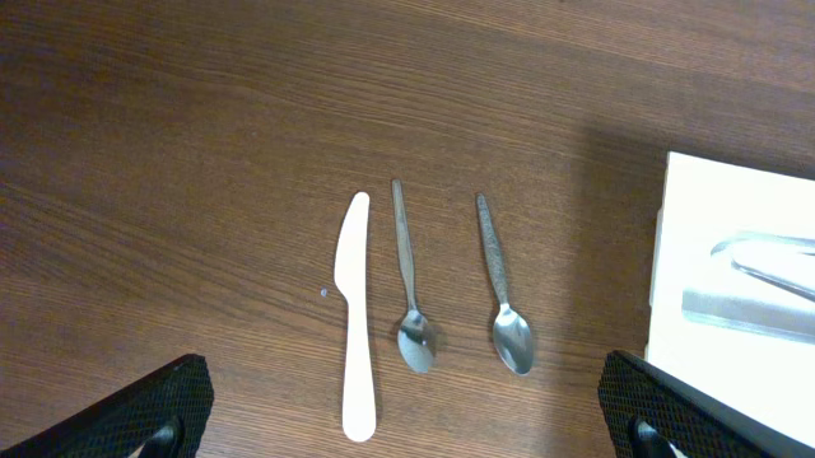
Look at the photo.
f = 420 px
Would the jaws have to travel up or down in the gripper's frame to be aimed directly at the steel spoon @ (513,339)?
The gripper should go down.
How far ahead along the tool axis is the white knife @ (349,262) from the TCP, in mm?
Roughly 192mm.
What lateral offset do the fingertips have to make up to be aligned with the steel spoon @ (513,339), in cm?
It comes to 7.6cm right.
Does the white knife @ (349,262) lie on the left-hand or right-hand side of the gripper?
The white knife @ (349,262)? left.
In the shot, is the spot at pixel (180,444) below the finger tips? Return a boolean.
True.
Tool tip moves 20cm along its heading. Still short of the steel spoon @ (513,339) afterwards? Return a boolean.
false
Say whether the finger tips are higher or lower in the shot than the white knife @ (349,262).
The finger tips are lower in the shot.
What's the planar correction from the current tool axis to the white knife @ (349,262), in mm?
It's 43mm left and 83mm down.
